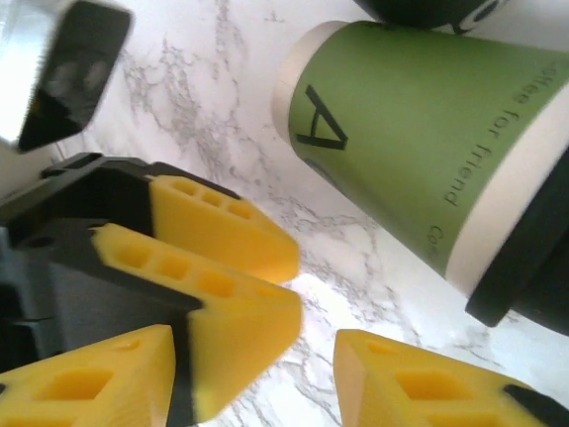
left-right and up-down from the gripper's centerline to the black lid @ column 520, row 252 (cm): right by 5.9 / up by 2.4
